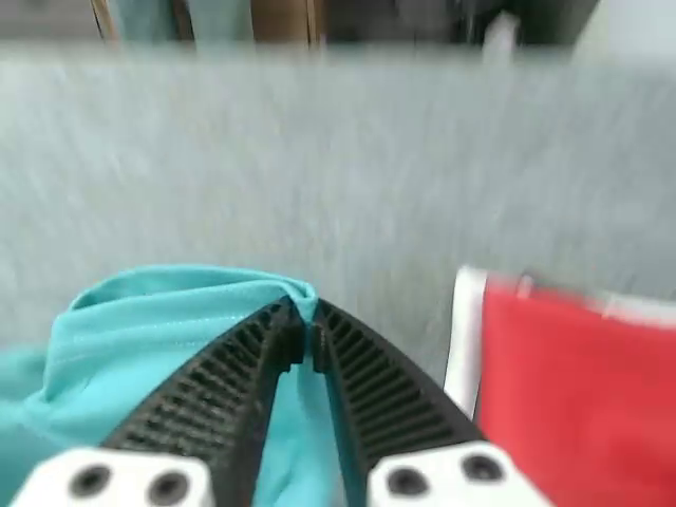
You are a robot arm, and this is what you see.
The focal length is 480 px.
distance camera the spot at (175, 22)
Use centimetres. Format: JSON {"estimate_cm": 95.1}
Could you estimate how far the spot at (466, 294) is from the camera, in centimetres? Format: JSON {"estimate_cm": 32.4}
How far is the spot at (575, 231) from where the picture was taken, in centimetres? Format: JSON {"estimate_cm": 34.7}
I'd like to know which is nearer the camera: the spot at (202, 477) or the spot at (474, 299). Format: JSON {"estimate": "spot at (202, 477)"}
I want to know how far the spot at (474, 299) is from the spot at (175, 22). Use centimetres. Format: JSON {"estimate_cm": 88.8}
